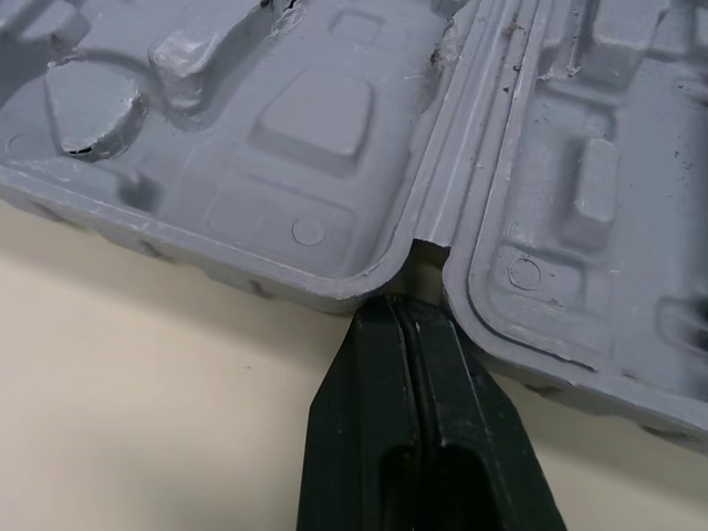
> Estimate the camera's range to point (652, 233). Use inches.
Roughly 4.2 in from the viewpoint.
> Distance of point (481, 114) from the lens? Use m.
It's 0.097 m away.
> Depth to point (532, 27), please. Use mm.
It's roughly 114 mm from the lens.
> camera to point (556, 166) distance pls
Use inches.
4.4 in or so.
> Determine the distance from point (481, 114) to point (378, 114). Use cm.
Close to 3.3 cm.
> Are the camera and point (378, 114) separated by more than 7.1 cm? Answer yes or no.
yes
